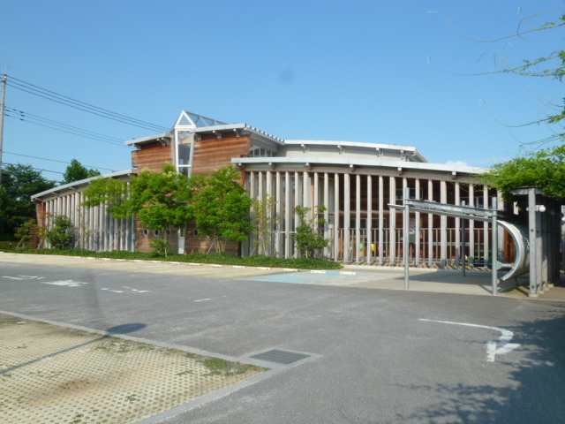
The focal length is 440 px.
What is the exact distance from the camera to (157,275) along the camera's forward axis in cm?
1855

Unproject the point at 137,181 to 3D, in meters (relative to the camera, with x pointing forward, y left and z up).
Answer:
(29.81, 9.83, 2.06)

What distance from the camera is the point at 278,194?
85.4ft

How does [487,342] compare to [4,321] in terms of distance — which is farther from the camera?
[4,321]

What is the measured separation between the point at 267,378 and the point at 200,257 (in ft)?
71.9

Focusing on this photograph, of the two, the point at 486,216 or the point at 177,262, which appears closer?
the point at 486,216

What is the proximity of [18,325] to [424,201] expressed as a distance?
36.9 feet

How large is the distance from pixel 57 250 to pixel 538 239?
3455 cm

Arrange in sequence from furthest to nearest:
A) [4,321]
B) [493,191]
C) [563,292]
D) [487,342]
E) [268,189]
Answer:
1. [268,189]
2. [493,191]
3. [563,292]
4. [4,321]
5. [487,342]

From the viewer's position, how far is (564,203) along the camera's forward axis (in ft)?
48.3

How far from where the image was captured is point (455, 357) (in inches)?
243

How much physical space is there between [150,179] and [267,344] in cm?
2375

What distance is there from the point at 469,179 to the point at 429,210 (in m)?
8.16

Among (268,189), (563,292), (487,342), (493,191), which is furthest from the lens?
(268,189)

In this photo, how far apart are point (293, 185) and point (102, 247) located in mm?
18354

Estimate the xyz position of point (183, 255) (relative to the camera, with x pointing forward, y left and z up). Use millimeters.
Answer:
(28250, 6372, -2804)

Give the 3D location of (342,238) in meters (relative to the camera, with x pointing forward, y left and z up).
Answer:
(25.20, -3.46, -1.49)

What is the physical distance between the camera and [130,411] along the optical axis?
424 centimetres

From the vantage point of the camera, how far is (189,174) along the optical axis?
30125mm

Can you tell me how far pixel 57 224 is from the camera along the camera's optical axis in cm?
3712

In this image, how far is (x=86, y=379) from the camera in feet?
16.7

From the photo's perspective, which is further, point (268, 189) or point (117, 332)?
point (268, 189)

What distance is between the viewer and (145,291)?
521 inches
